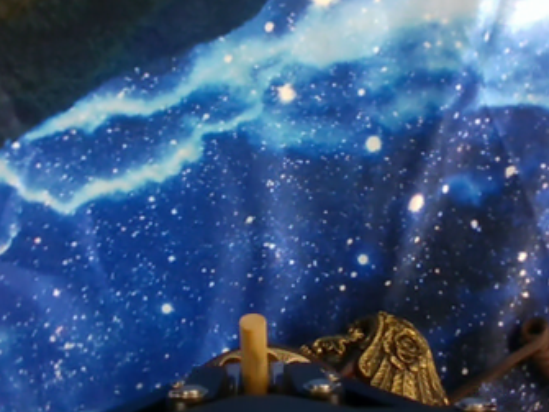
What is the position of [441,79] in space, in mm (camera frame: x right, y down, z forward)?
(82, -62, 364)

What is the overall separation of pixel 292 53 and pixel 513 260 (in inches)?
6.42

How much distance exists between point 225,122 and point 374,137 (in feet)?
0.247

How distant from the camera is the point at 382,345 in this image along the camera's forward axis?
0.355 m

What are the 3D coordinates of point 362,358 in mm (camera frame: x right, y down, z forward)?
(41, 71, 349)

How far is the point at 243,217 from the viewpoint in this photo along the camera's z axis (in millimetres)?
366

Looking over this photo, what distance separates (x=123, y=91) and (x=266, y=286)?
0.120 metres

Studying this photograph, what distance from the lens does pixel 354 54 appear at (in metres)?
0.357

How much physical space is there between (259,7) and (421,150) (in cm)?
10.7

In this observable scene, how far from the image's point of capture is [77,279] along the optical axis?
1.173ft

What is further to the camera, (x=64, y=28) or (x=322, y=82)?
(x=322, y=82)

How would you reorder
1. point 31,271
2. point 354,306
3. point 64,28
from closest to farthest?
point 64,28 < point 31,271 < point 354,306

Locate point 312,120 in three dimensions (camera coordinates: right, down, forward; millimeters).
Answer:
(18, -42, 361)

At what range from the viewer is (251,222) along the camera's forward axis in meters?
0.367

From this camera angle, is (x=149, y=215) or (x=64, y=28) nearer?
(x=64, y=28)

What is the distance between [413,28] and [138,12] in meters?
0.132

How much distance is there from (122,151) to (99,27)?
5.8 cm

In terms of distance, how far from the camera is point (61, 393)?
1.204 feet

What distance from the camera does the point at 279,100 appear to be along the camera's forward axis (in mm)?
356

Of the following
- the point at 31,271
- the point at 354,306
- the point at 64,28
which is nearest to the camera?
the point at 64,28

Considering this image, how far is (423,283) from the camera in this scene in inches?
15.44

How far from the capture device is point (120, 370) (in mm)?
371

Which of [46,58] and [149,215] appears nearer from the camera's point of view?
[46,58]
